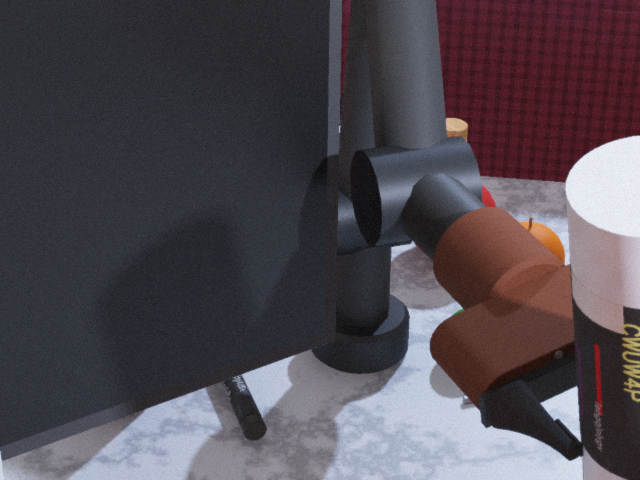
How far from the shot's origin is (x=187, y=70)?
0.906 metres

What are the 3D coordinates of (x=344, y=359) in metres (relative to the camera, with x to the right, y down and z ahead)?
(0.019, 0.091, 1.230)

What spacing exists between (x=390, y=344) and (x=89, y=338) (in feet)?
1.104

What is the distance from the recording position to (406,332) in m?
1.244

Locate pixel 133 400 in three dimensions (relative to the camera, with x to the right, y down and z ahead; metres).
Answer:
(-0.115, 0.099, 0.995)

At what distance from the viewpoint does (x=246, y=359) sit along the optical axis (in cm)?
103.3

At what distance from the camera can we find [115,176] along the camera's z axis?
2.989 ft

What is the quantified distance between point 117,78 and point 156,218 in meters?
0.097

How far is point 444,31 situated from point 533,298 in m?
0.894

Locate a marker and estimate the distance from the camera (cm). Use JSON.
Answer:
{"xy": [244, 408], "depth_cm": 117.3}

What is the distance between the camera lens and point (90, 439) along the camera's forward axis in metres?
1.166

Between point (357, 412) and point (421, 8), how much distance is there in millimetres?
338

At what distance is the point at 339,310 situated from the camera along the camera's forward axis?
1.233 m

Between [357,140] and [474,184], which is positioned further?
[357,140]

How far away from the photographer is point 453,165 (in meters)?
0.961

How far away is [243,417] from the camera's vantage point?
45.93 inches

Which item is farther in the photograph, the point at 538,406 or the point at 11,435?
the point at 11,435
